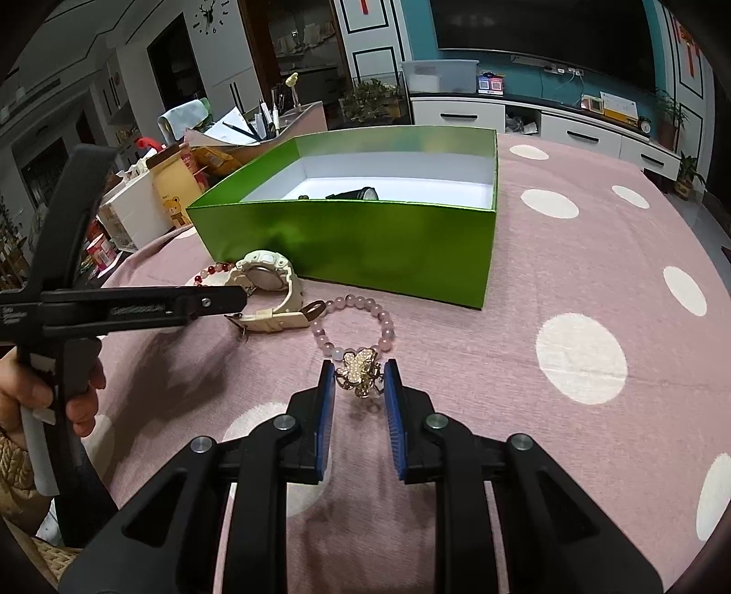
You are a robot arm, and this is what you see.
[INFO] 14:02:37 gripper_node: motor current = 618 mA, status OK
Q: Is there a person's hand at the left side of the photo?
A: Yes, a hand is visible at the left edge.
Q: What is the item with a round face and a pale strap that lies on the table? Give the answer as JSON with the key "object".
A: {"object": "watch"}
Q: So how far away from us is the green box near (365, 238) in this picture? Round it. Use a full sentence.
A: The green box near (365, 238) lies at roughly 0.17m from the camera.
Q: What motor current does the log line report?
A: 618 mA
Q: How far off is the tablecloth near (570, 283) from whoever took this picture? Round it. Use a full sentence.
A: The distance between the lens and the tablecloth near (570, 283) is 0.17m.
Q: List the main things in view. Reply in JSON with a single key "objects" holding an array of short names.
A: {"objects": ["green box", "watch", "beaded bracelets", "tablecloth", "gripper", "hand", "television", "white cabinet", "wall clock", "potted plants", "pens", "clear plastic bin"]}
